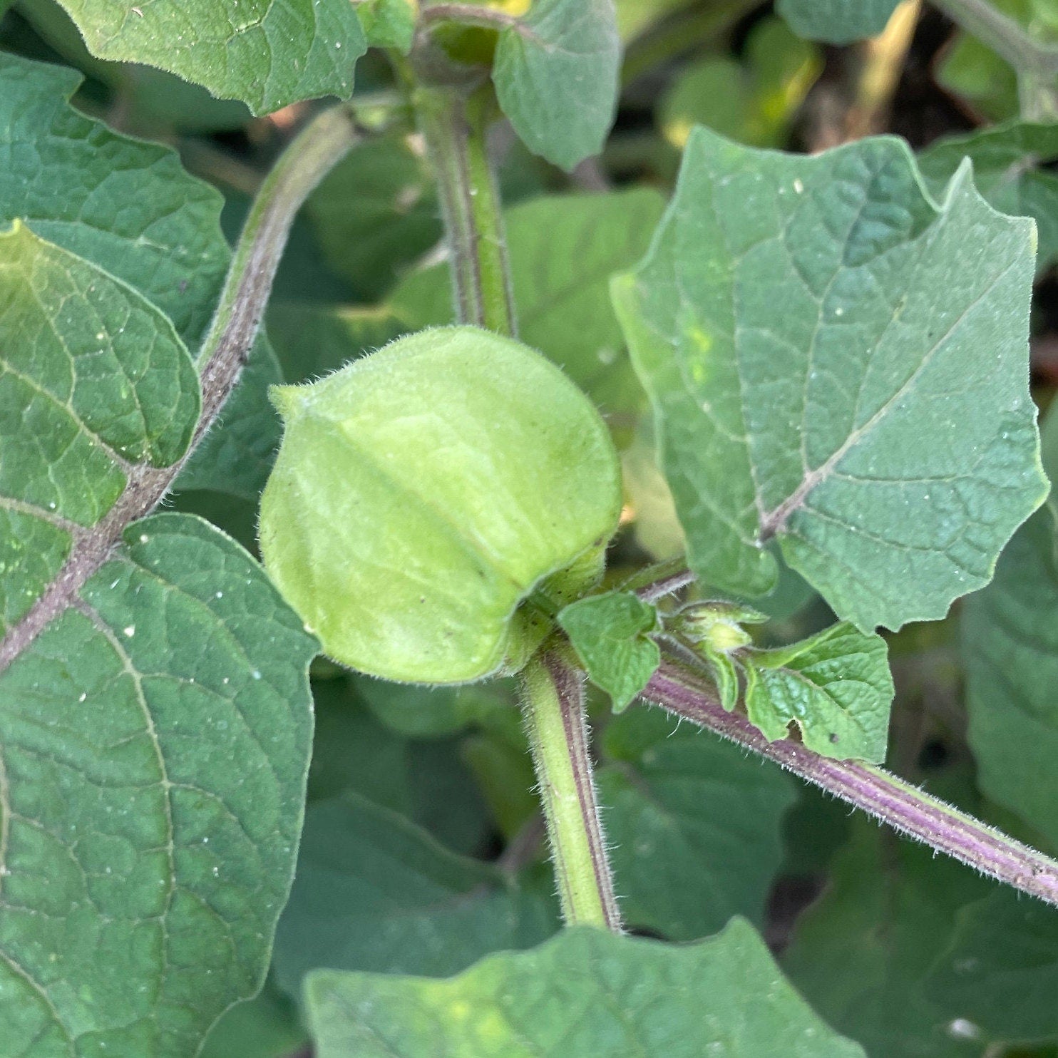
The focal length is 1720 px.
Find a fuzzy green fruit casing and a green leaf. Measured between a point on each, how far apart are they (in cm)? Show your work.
Fuzzy green fruit casing: pixel (435, 502), depth: about 14.1 cm
Green leaf: pixel (839, 375), depth: about 14.4 cm
Difference in the image plane: about 3.5 cm
Depth difference = 14.4 - 14.1 = 0.3 cm
Straight-line distance = sqrt(difference in the image plane^2 + depth difference^2) = sqrt(3.5^2 + 0.3^2) = 3.5 cm
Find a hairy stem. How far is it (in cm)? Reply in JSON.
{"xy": [567, 791], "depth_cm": 15.2}
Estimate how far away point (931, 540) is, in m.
0.15
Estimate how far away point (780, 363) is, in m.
0.14
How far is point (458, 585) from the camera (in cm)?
14.2
